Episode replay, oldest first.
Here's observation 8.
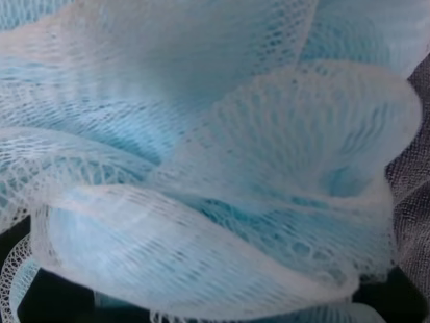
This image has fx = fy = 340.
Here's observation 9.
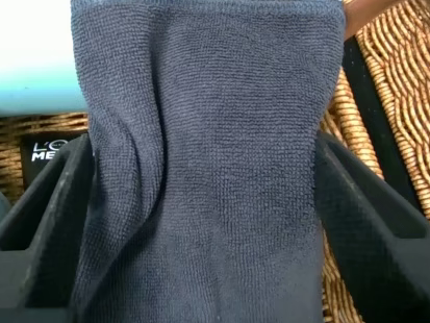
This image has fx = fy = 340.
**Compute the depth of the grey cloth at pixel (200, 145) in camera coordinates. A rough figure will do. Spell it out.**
twelve centimetres

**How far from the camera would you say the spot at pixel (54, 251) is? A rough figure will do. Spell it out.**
eight centimetres

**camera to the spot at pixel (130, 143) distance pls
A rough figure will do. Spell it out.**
eleven centimetres

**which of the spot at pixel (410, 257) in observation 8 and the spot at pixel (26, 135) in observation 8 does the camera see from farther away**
the spot at pixel (410, 257) in observation 8

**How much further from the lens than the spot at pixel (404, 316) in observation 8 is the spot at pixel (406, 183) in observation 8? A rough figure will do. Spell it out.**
seven centimetres

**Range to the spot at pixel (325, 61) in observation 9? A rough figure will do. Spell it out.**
twelve centimetres

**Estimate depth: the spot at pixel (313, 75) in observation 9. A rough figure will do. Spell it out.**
twelve centimetres

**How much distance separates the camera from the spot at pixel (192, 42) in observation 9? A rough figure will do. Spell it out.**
eleven centimetres

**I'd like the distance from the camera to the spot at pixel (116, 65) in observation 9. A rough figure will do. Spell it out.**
ten centimetres

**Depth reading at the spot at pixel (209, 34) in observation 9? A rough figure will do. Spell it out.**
eleven centimetres

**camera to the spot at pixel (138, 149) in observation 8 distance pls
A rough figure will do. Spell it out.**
seven centimetres

